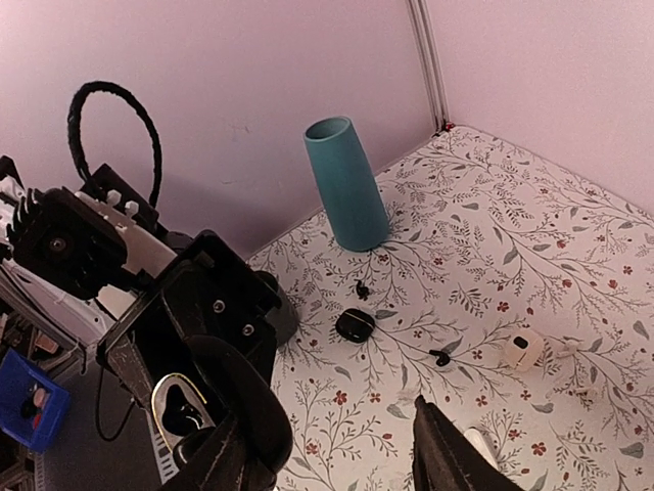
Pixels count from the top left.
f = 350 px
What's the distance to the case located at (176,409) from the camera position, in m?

0.104 meters.

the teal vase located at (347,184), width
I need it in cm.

8.5 centimeters.

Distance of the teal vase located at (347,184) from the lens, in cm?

49.8 centimeters.

